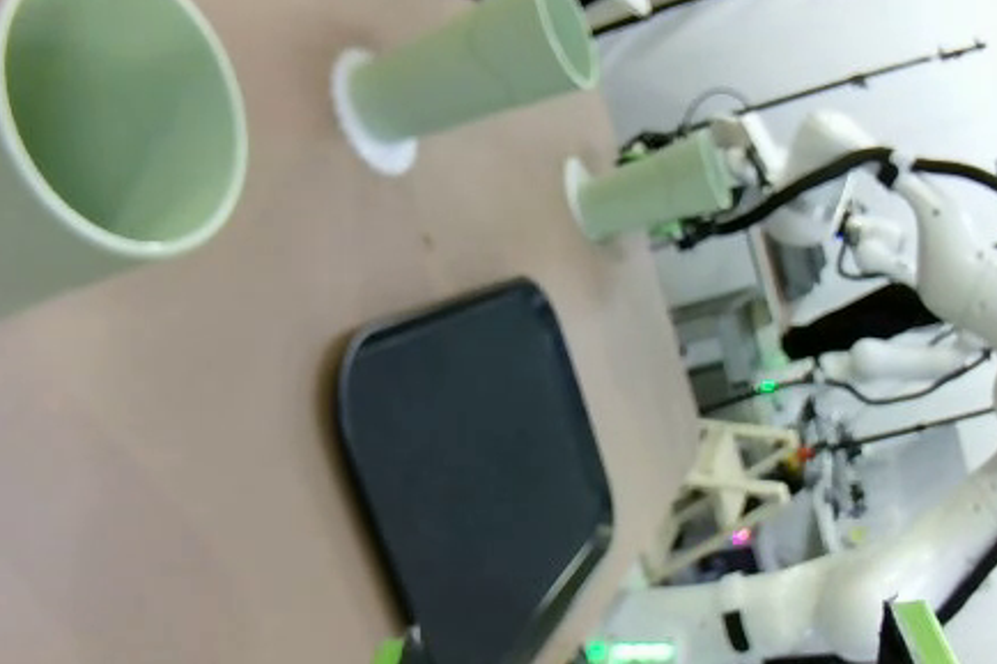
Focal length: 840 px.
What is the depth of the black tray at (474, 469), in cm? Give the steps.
True size ≈ 26.4 cm
Opposite edges: (425, 310), (537, 653)
Size in pixels = √((537 - 425)² + (653 - 310)²) = 361 px
Depth = focal length × true size / size in pixels = 840 × 26.4 / 361 = 61.4 cm
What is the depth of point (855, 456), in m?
2.67
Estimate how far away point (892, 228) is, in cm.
228.8
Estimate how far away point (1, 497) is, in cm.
26.7
